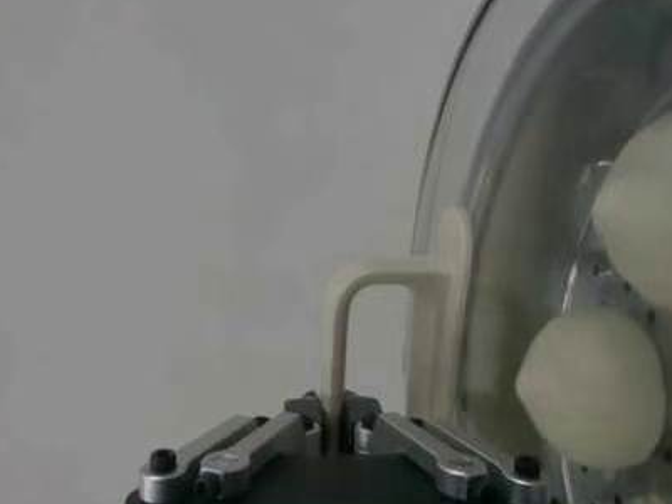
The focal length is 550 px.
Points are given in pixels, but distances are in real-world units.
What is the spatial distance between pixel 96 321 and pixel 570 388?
1.286 feet

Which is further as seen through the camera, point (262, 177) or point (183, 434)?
point (183, 434)

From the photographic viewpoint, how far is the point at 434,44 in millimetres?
481

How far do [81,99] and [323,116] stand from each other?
0.20m

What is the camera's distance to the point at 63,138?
456 millimetres

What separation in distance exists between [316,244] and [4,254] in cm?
28.0

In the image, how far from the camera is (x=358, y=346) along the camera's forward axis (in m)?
0.52

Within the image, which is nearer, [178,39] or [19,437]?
[178,39]

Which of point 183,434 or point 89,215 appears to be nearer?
point 89,215

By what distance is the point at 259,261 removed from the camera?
48.9cm

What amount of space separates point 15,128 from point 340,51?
285mm

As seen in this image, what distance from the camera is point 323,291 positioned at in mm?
505

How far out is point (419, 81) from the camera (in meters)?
0.48

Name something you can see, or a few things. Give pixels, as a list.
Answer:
- cover (558, 157)

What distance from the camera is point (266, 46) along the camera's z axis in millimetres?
463

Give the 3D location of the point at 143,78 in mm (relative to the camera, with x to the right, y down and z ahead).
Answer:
(-160, -144, 453)

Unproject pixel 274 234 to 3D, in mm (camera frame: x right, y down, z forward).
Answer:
(-55, -15, 487)

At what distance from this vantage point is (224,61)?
1.509ft
